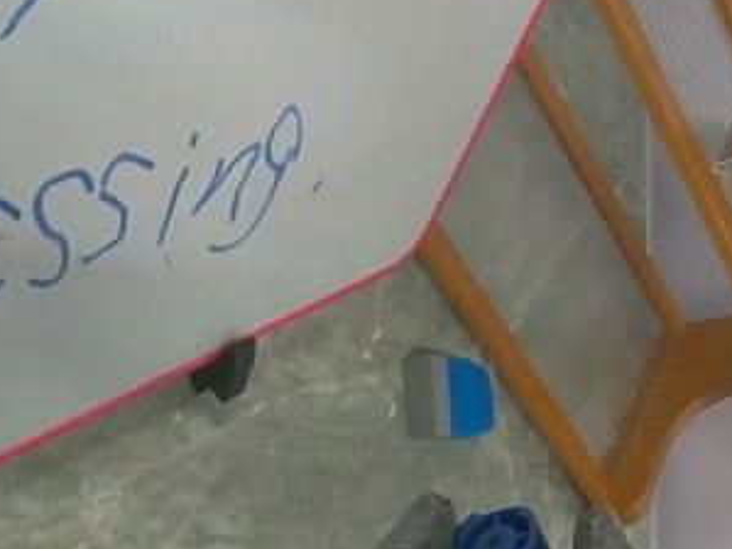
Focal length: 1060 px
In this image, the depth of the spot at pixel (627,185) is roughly 76.2cm.
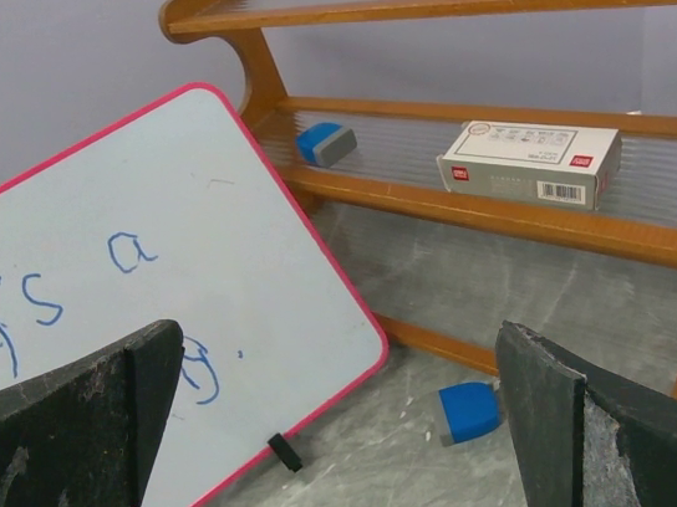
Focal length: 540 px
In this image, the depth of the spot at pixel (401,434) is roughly 45.8cm.
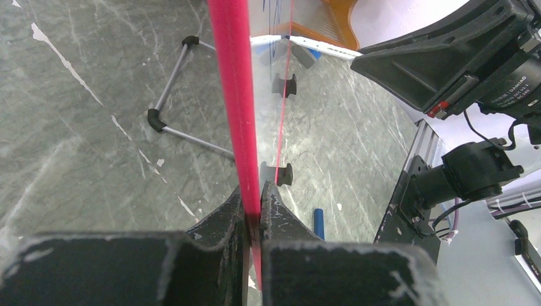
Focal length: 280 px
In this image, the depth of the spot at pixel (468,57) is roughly 21.3cm.
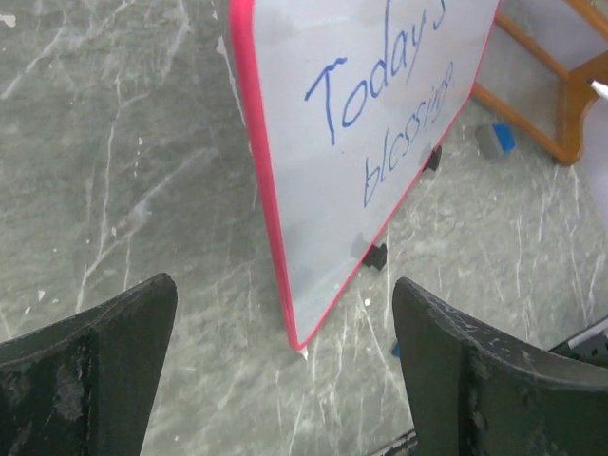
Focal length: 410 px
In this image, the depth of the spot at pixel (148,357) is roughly 12.1cm.
